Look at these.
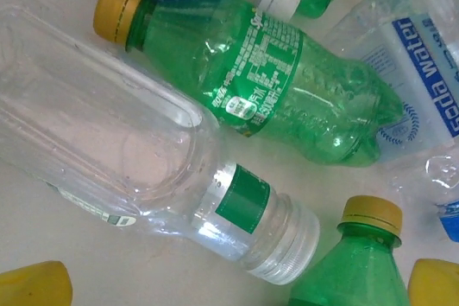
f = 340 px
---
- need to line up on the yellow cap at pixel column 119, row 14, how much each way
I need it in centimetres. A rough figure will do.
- Shift 5 cm to the left and 6 cm up.
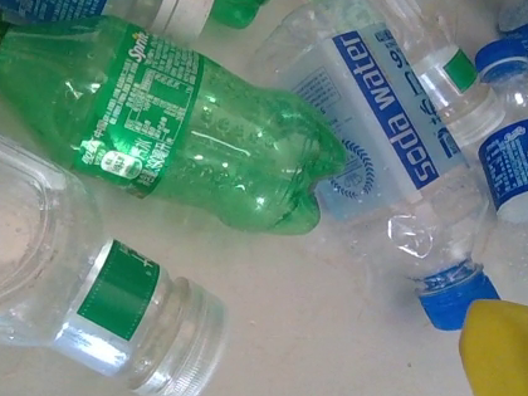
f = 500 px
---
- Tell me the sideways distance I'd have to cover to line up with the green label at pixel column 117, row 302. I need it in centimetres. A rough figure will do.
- Best guess: 3 cm to the left.
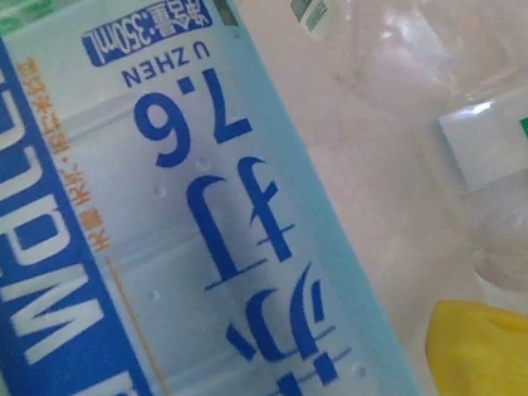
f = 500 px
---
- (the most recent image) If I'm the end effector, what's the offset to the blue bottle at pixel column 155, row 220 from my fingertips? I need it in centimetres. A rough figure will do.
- Approximately 1 cm to the left, 4 cm up and 3 cm back.
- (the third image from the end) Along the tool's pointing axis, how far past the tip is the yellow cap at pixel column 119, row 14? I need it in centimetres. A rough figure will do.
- That'd be 9 cm.
